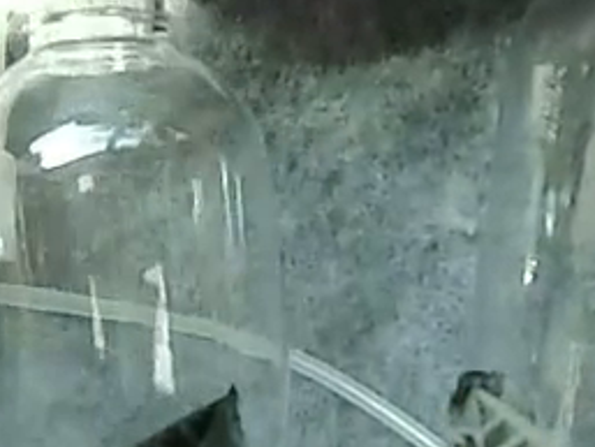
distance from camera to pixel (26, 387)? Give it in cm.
16.4 cm
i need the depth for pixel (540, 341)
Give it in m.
0.158 m
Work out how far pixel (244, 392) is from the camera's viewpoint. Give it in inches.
6.3 in
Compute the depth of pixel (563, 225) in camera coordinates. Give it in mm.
158 mm
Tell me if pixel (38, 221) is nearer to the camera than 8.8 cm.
No
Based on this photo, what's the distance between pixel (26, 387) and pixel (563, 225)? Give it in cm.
8.7 cm
